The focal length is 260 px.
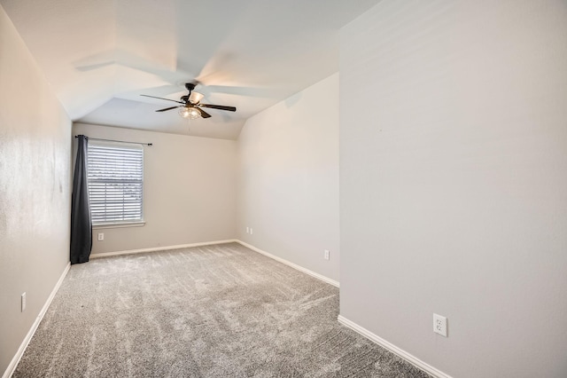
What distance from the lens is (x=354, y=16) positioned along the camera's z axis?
215 cm

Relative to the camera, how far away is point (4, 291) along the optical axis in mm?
1629

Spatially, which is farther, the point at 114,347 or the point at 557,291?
the point at 114,347

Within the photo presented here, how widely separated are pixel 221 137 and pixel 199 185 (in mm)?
1144

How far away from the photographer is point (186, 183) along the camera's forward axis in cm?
543

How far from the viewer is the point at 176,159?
17.5 ft

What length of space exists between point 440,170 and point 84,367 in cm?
265

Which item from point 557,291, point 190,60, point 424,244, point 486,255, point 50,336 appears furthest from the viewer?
point 190,60

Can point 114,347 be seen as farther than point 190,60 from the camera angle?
No

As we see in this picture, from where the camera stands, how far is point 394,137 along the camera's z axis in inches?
75.8

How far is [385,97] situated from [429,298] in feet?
4.74

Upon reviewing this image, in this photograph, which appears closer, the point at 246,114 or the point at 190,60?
the point at 190,60

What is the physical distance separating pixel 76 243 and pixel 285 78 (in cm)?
410

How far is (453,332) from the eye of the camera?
5.21 ft

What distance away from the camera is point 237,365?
1.77 meters

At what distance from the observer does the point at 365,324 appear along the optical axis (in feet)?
6.99

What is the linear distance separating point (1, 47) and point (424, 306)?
10.0ft

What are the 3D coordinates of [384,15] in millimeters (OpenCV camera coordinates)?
(761, -1311, 1984)

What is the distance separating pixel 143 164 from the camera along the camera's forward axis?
500 cm

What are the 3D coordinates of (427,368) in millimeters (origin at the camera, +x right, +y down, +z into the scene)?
(933, 1163, 1699)

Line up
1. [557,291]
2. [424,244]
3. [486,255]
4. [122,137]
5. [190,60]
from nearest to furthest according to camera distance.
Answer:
[557,291]
[486,255]
[424,244]
[190,60]
[122,137]

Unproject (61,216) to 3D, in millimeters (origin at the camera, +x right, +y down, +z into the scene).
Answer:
(-2926, 356, 3457)

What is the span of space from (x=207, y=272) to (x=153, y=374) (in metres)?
2.08
